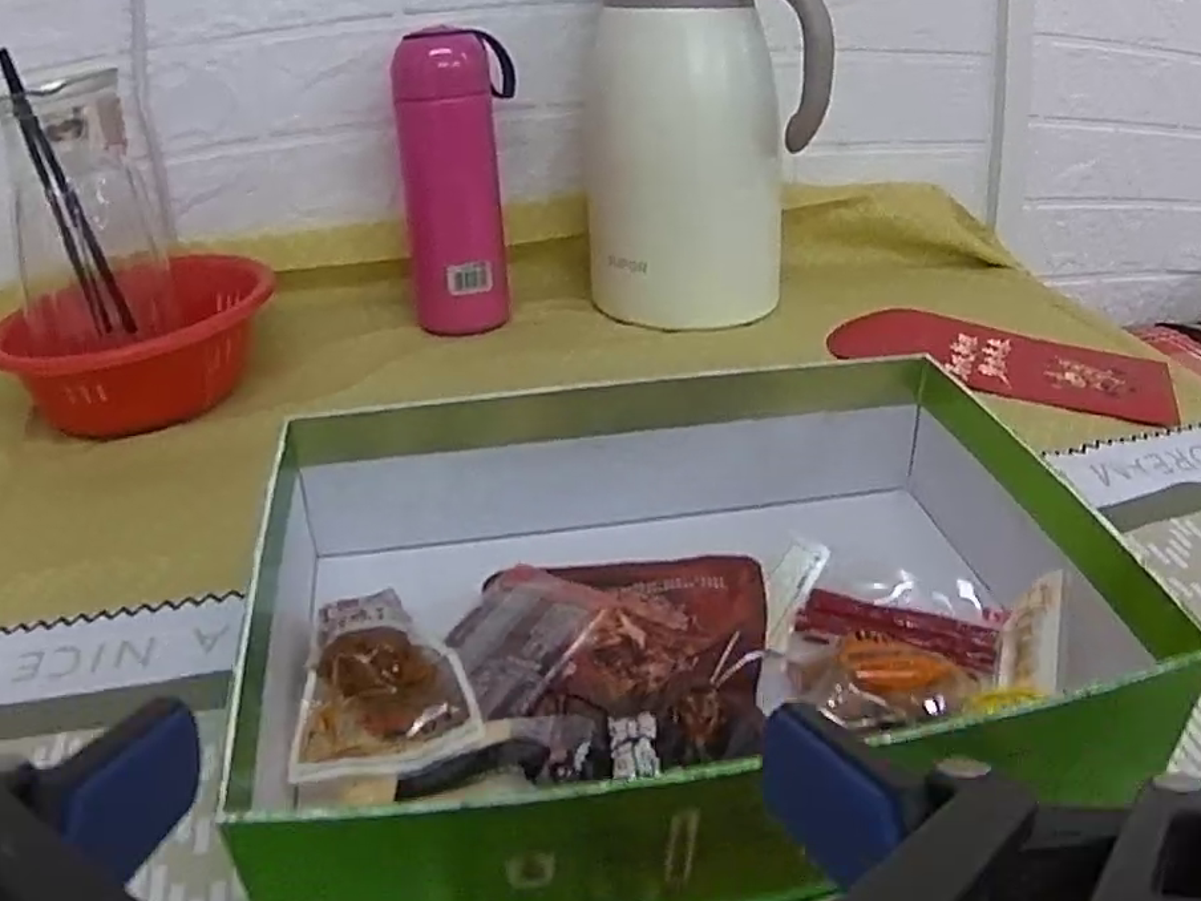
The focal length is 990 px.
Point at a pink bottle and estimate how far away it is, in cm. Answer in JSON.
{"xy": [447, 96], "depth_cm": 58.1}
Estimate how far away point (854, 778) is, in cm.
11.2
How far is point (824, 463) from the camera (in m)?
0.422
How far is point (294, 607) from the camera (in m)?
0.348
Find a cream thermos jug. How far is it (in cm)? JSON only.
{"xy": [682, 168], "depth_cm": 58.8}
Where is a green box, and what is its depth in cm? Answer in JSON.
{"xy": [881, 456], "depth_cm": 42.3}
